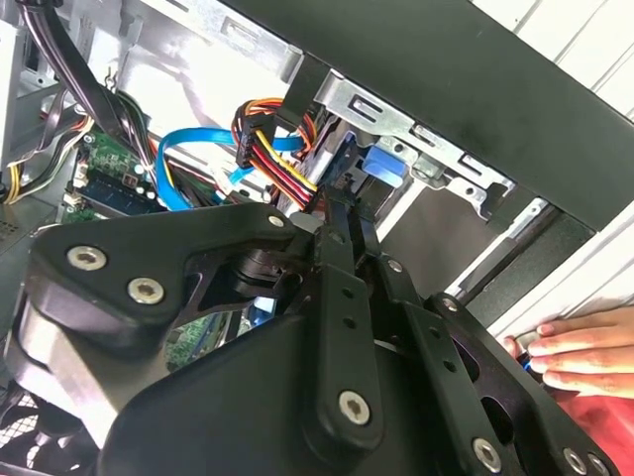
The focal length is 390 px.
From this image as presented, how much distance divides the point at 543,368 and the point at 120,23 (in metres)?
0.46

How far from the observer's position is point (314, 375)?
0.07 meters

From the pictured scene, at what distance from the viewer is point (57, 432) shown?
335mm

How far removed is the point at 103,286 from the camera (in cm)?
6.9

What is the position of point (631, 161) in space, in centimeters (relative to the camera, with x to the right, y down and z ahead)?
(11.3, -2.6, 13.8)

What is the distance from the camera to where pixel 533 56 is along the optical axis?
0.12m

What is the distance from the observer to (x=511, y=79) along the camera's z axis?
125 mm

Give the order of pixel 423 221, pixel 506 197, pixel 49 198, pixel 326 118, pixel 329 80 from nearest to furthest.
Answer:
1. pixel 329 80
2. pixel 506 197
3. pixel 326 118
4. pixel 423 221
5. pixel 49 198

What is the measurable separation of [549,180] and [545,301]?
31.6 cm

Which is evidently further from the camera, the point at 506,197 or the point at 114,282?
the point at 506,197

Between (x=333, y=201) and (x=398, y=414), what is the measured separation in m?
0.09

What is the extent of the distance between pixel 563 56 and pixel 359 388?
316mm

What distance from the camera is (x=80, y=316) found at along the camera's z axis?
0.221 ft

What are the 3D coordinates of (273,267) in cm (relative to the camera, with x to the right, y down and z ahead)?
(-1.2, 0.9, 11.3)

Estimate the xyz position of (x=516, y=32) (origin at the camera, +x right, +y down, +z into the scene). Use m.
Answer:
(0.142, -0.143, 0.275)

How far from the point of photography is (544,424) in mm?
86

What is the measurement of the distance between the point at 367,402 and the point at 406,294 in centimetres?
5.5

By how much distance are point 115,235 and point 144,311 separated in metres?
0.02

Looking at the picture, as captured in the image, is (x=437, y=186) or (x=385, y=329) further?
(x=437, y=186)

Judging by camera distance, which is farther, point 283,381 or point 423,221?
point 423,221

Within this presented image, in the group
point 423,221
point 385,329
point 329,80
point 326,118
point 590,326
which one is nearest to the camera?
point 385,329

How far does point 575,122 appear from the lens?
13.2cm

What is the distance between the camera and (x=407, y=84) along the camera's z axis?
0.415 ft
